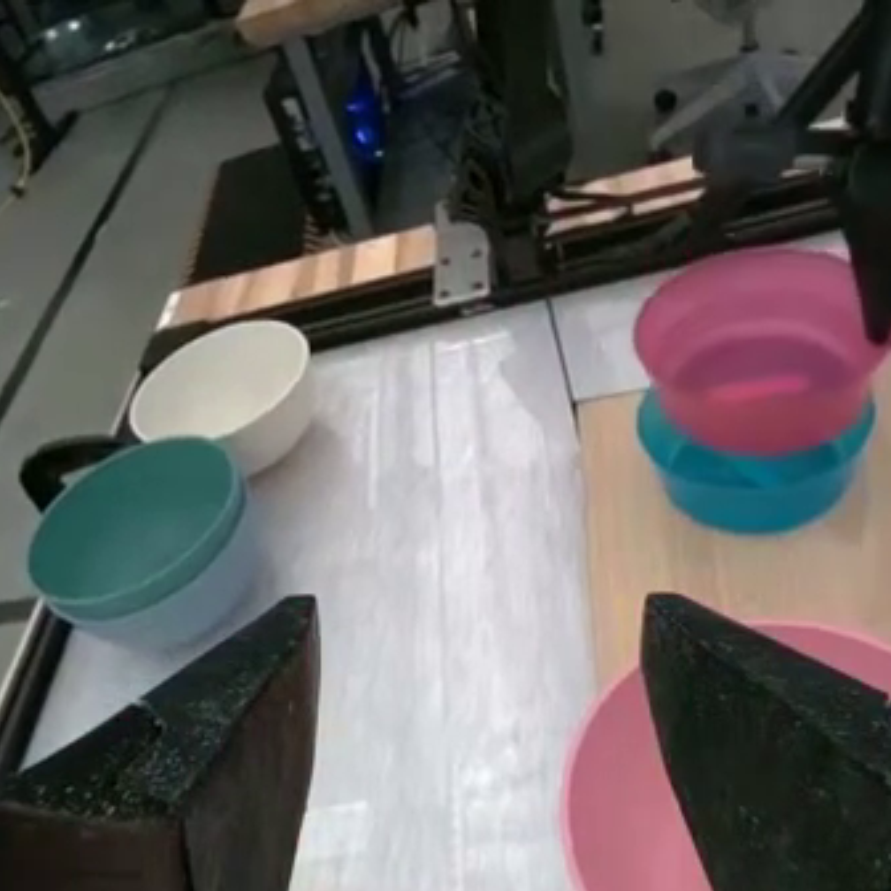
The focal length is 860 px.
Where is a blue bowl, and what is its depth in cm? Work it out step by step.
Pixel: (746, 494)
Endpoints: (651, 460), (852, 469)
Span in the image = √((852 − 651)² + (469 − 460)²) = 201 px
True span ≈ 9.7 cm
Distance = focal length × true span / span in the image = 860 × 9.7 / 201 = 41.5 cm
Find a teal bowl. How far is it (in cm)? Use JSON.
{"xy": [139, 526], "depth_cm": 61.0}
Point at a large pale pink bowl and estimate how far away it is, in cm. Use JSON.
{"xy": [635, 860], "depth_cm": 30.4}
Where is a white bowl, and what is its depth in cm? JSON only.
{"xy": [226, 393], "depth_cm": 72.1}
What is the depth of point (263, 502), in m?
0.634
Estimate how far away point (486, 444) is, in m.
0.606
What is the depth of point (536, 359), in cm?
65.0
